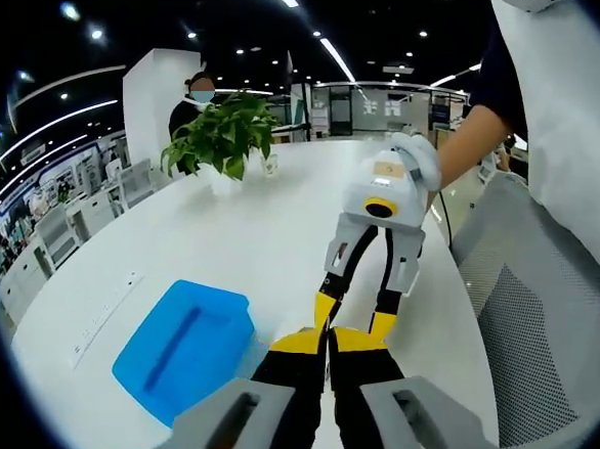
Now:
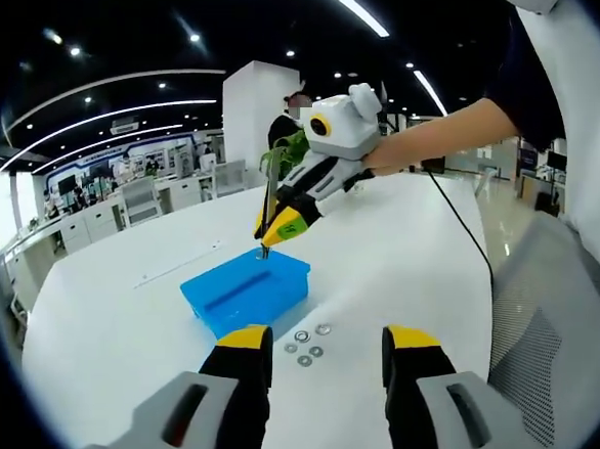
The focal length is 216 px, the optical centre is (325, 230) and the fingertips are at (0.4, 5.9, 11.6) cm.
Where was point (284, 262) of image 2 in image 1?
[215, 296]
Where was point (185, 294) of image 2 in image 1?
[119, 379]
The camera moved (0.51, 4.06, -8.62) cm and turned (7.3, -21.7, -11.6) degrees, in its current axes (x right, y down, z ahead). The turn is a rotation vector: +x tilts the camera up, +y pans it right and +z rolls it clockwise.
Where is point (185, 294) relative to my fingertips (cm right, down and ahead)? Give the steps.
Match in image 1: (119, 379)
Lens distortion: too large to triangulate
Estimated depth ≈ 23.9 cm
Right of the camera ≈ -18.9 cm
Down from the camera ≈ 8.6 cm
Offset = (right, down, depth) - fingertips = (-18.9, 8.6, 23.9) - (0.4, 5.9, 11.6) = (-19.3, 2.7, 12.3) cm
Would closing now pinch that exact spot? no
